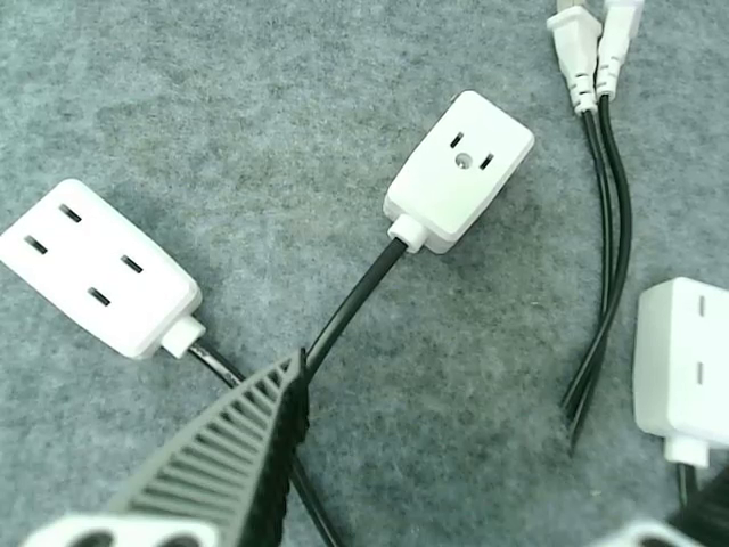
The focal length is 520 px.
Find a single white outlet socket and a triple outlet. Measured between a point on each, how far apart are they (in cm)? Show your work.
Single white outlet socket: pixel (458, 171), depth ≈ 14.9 cm
Triple outlet: pixel (684, 359), depth ≈ 15.1 cm
Offset across the image ≈ 8.5 cm
Depth offset = 15.1 − 14.9 = 0.2 cm
Distance = √(offset across the image² + depth offset²) = √(8.5² + 0.2²) = 8.5 cm
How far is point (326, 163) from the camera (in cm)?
16.5
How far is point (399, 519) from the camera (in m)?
0.15
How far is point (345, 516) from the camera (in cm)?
14.7
